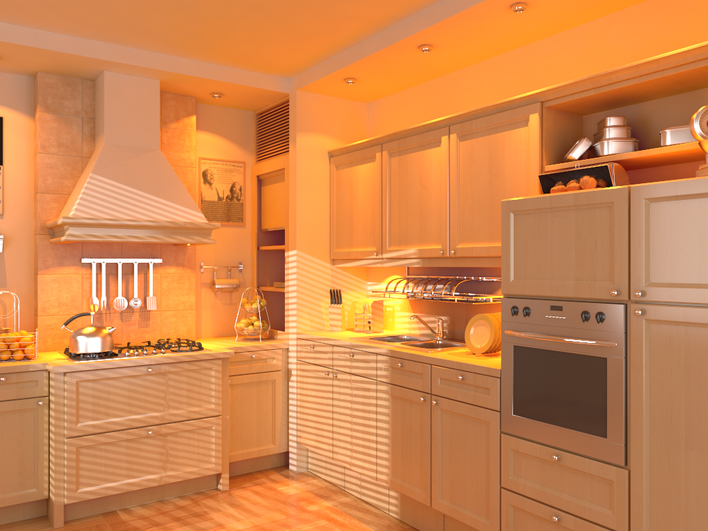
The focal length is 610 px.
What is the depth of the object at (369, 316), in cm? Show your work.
Endpoints: (369, 299), (369, 332)
Actual size ≈ 22.7 cm
Apparent size = 332 - 299 = 33 px
Depth = focal length × actual size / apparent size = 610 × 22.7 / 33 = 419.6 cm
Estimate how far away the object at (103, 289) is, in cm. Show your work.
Endpoints: (103, 261), (103, 311)
Actual size ≈ 32.1 cm
Apparent size = 311 - 261 = 50 px
Depth = focal length × actual size / apparent size = 610 × 32.1 / 50 = 391.6 cm
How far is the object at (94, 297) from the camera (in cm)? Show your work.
Endpoints: (94, 261), (94, 312)
Actual size ≈ 32.1 cm
Apparent size = 312 - 261 = 51 px
Depth = focal length × actual size / apparent size = 610 × 32.1 / 51 = 383.9 cm
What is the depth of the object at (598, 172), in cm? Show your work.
Endpoints: (539, 182), (626, 172)
Actual size ≈ 37.2 cm
Apparent size = √((626 - 539)² + (182 - 172)²) = 88 px
Depth = focal length × actual size / apparent size = 610 × 37.2 / 88 = 257.9 cm
